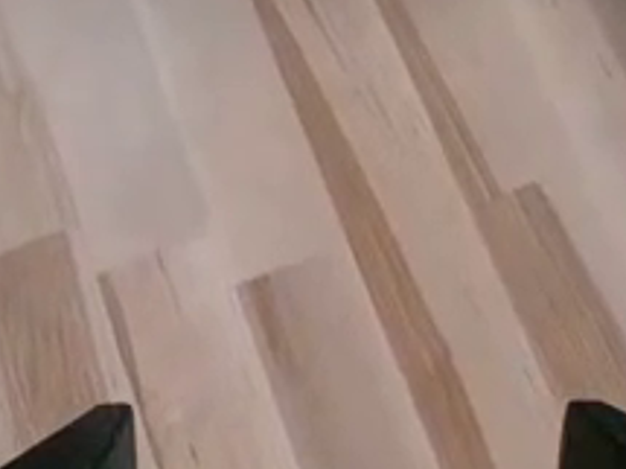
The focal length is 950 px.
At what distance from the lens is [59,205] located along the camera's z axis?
0.353m

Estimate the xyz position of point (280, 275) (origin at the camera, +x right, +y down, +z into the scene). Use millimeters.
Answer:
(-12, 15, 337)

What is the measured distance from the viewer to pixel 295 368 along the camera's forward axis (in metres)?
0.327

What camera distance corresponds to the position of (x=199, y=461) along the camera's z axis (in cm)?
32.0

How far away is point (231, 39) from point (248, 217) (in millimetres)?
73

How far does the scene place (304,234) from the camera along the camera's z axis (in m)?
0.341

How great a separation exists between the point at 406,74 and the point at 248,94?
0.059m

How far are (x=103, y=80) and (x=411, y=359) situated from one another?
0.527 feet

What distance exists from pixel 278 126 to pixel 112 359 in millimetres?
105

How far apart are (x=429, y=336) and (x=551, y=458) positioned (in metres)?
0.057

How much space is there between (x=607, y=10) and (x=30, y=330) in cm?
24.3

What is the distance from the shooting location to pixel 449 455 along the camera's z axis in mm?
314

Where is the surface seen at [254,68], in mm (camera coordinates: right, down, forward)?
(-23, -63, 363)

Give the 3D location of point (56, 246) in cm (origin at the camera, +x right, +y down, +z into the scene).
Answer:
(-9.6, 0.5, 34.8)

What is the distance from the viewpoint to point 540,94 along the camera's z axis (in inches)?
13.75

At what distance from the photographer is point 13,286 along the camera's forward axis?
0.345 meters

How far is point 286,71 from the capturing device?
0.361 m

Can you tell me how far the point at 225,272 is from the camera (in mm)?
340
